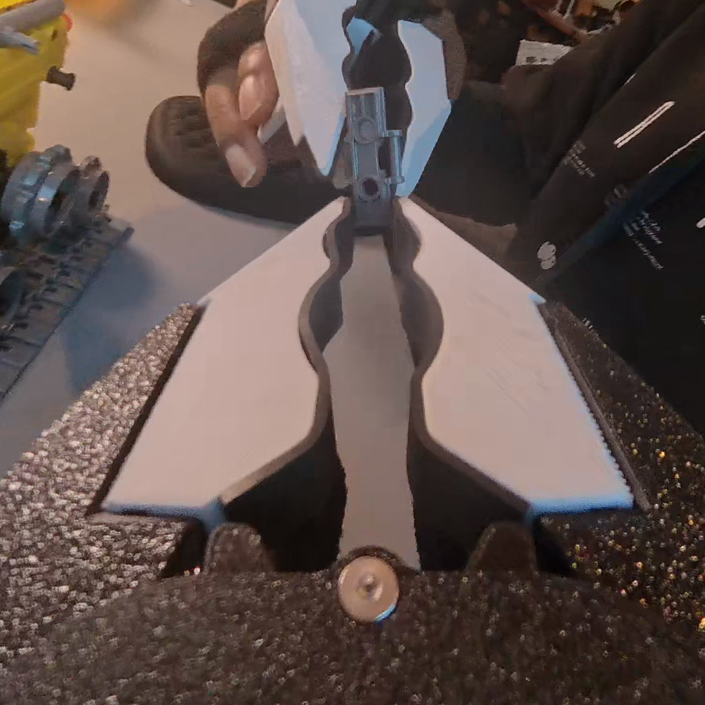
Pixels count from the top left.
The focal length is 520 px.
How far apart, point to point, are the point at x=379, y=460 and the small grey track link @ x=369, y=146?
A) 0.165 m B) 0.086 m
A) 0.165 m
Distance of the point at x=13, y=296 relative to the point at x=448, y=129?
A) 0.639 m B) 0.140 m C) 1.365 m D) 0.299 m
D) 0.299 m
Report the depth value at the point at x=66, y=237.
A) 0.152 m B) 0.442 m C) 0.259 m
C) 0.259 m
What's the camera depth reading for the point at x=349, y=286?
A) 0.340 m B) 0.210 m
A) 0.340 m
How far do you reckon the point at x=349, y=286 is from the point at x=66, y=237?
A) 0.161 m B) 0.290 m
A) 0.161 m
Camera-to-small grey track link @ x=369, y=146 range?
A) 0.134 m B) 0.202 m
A) 0.134 m
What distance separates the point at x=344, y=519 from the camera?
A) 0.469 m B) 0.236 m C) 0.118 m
B) 0.236 m
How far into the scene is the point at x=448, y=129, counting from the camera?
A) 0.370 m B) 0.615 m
A) 0.370 m
